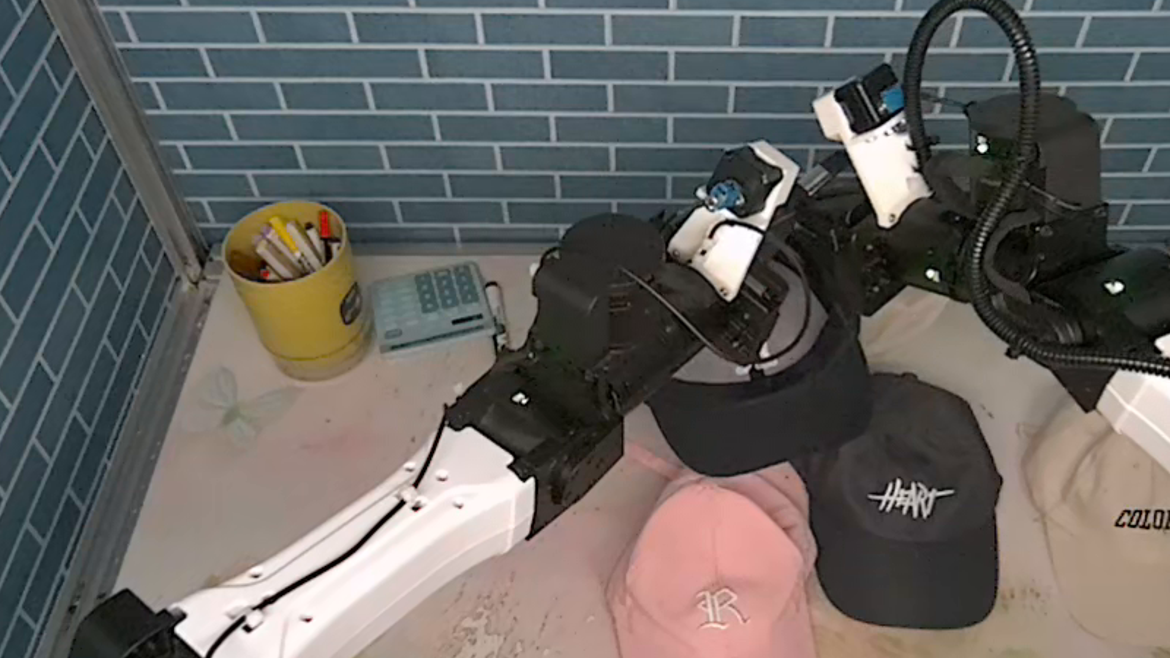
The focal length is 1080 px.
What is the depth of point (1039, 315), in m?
0.564
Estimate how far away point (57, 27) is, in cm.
100.6
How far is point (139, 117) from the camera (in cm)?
110.8
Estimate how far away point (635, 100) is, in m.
1.113
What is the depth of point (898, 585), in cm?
96.6
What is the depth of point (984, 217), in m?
0.583
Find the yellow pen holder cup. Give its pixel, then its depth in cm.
(293, 265), 107.8 cm
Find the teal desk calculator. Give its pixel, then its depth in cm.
(414, 310), 114.9 cm
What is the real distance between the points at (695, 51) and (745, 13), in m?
0.063
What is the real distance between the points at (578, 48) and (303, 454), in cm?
48.3
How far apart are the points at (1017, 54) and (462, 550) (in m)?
0.371
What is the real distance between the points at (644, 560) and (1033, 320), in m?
0.447
